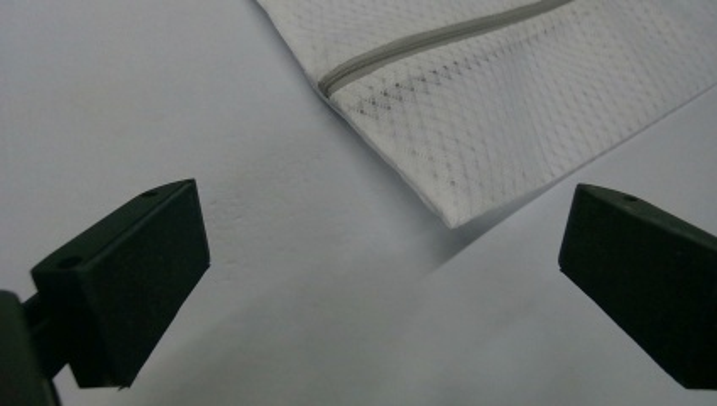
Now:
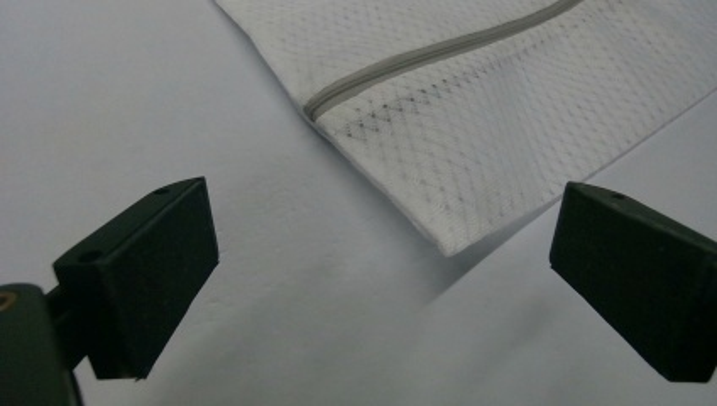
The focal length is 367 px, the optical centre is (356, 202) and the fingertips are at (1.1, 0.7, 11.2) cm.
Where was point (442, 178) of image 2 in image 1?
[449, 155]
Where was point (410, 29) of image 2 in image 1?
[424, 10]
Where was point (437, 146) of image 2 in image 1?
[445, 125]
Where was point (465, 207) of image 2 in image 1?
[470, 183]
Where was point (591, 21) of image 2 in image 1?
[603, 8]
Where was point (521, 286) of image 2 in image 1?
[519, 261]
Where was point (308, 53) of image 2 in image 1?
[323, 31]
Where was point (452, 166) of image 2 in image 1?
[459, 145]
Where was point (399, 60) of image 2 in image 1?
[412, 41]
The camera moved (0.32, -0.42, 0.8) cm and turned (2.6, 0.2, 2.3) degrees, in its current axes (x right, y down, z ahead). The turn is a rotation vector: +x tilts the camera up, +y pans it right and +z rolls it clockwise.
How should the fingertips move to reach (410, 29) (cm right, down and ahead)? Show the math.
Same point in image 1: (424, 10)
Lens distortion: small
Without the rotation = (424, 10) rotated by (-2.6, -0.2, -2.3) degrees = (414, 28)
Disparity in x = 414 - 410 = 4 px, too small to triangulate
Depth by eye: about 19.7 cm
Right of the camera = (x - centre x) * depth / focal length = (410 - 356) * 19.7 / 367 = 2.9 cm
Down from the camera = (y - centre y) * depth / focal length = (29 - 202) * 19.7 / 367 = -9.3 cm
Offset = (right, down, depth) - fingertips = (2.9, -9.3, 19.7) - (1.1, 0.7, 11.2) = (1.8, -10.0, 8.5) cm
Would the fingertips close on that exact spot? no
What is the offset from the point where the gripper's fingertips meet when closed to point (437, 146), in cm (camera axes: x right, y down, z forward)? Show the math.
Same point in image 1: (445, 125)
Lens distortion: small
Without the rotation = (445, 125) rotated by (-2.6, -0.2, -2.3) degrees = (440, 139)
Disparity in y = 139 - 146 = -7 px, too small to triangulate
Depth by eye: about 15.7 cm
Right of the camera = (x - centre x) * depth / focal length = (437 - 356) * 15.7 / 367 = 3.5 cm
Down from the camera = (y - centre y) * depth / focal length = (146 - 202) * 15.7 / 367 = -2.4 cm
Offset = (right, down, depth) - fingertips = (3.5, -2.4, 15.7) - (1.1, 0.7, 11.2) = (2.4, -3.1, 4.5) cm
Would the fingertips close on that exact spot? no
